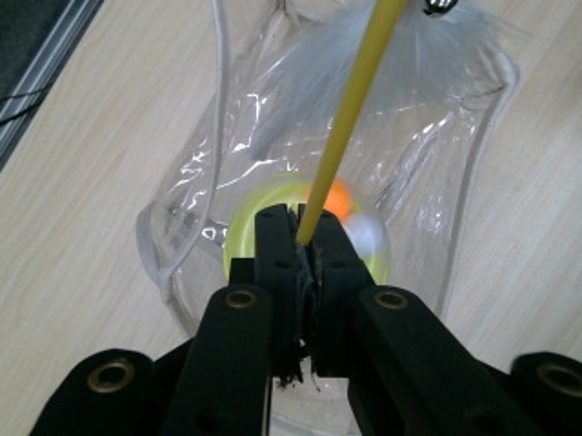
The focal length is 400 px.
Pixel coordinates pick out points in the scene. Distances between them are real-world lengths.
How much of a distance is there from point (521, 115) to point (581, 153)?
59 millimetres

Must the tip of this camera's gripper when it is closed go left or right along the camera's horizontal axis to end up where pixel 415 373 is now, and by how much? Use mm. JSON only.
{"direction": "right", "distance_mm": 17}

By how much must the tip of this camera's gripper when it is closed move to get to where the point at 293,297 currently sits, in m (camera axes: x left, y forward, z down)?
(0.000, -0.027, 0.010)

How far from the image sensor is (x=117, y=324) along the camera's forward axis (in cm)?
38.7

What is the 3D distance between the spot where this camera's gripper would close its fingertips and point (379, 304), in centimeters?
4.4

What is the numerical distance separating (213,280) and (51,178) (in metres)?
0.21

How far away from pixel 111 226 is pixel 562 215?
16.55 inches

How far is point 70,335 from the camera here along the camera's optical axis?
39.0 cm

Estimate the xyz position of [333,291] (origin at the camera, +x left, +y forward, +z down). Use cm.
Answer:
(-0.9, 8.4, 1.6)

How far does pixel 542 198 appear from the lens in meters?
0.36

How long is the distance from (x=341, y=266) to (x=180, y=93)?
14.13 inches

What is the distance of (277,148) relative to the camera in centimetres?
38.1

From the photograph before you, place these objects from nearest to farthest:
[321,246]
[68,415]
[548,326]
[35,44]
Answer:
[68,415]
[321,246]
[548,326]
[35,44]

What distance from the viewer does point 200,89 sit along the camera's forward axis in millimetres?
394

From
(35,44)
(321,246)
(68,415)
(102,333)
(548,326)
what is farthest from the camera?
(35,44)

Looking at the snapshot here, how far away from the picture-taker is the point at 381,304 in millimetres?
74

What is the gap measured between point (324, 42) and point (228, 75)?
0.322ft

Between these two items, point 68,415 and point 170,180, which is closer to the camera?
point 68,415

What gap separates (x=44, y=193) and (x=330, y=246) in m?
0.41

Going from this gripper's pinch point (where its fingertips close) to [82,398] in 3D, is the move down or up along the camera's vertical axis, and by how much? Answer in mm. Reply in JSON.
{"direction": "down", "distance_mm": 17}

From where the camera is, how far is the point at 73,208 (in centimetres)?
39.8

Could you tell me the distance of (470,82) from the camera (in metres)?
0.37

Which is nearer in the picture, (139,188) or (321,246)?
(321,246)

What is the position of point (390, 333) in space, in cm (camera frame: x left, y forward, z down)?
(-1.6, 6.5, 1.9)

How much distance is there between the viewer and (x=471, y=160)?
36.6 cm

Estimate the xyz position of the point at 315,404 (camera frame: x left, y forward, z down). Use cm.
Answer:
(-2.2, 36.7, 17.2)

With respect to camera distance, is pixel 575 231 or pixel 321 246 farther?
pixel 575 231
